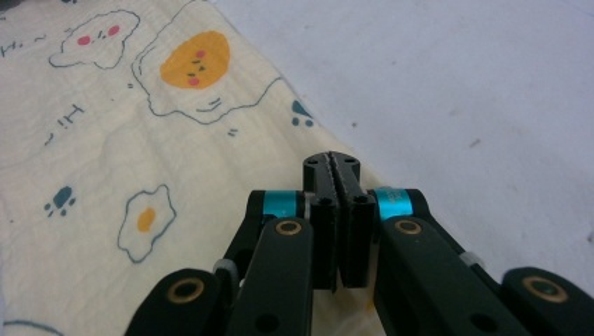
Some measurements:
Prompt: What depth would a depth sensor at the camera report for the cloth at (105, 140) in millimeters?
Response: 153 millimetres.

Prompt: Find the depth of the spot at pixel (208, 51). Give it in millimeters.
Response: About 164 millimetres.

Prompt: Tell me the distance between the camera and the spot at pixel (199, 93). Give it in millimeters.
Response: The camera is 152 millimetres from the spot at pixel (199, 93).

